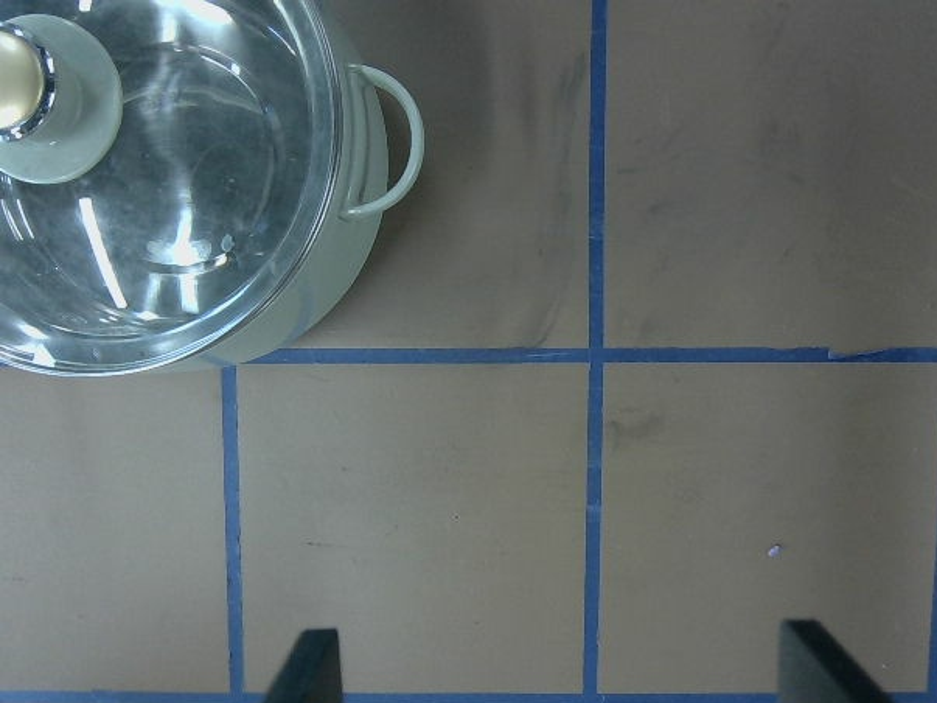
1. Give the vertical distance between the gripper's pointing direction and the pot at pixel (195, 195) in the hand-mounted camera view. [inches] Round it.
up 5 inches
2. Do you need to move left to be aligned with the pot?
yes
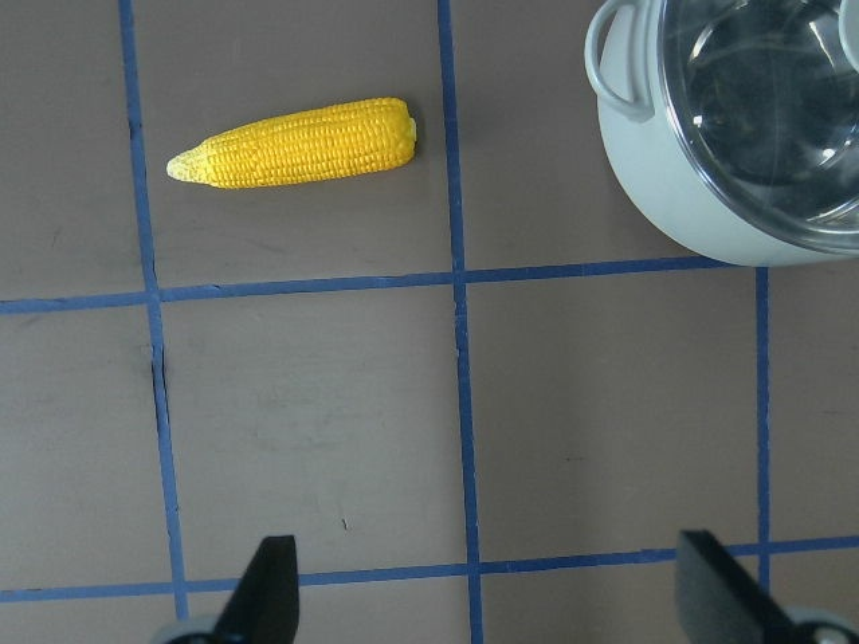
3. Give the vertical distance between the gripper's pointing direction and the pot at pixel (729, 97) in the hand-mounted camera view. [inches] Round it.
up 7 inches
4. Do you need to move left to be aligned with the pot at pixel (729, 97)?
no
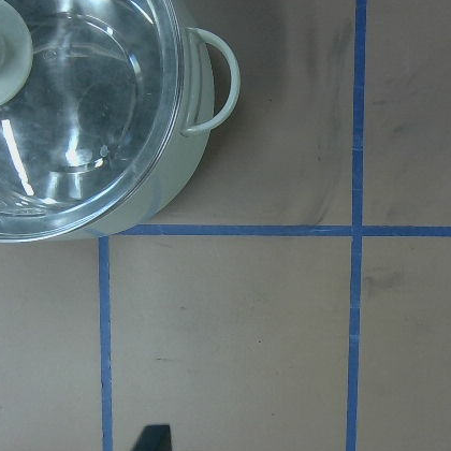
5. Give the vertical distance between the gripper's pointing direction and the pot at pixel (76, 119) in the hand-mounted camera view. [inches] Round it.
up 5 inches
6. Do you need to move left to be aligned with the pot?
yes
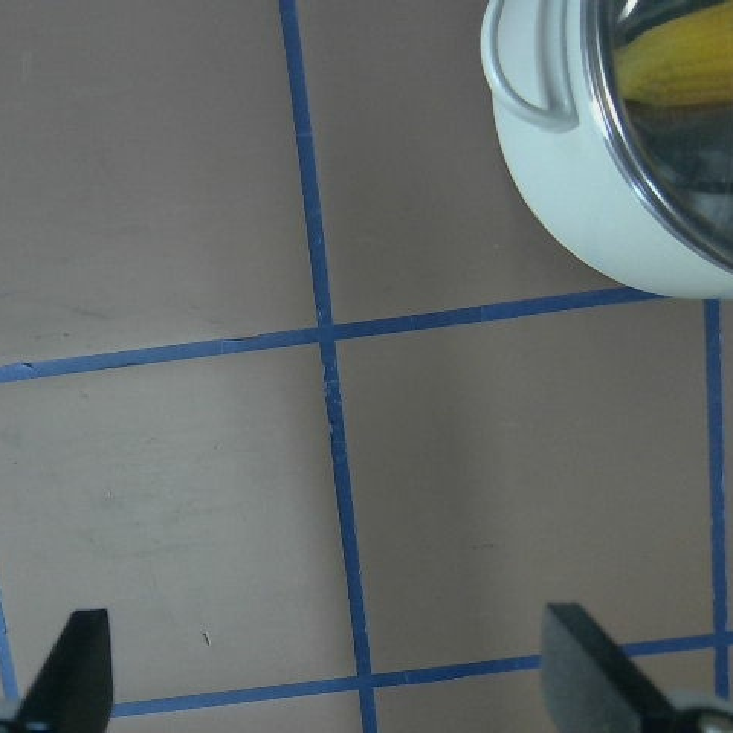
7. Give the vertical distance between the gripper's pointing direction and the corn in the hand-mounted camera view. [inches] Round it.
up 7 inches
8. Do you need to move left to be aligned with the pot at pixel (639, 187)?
no
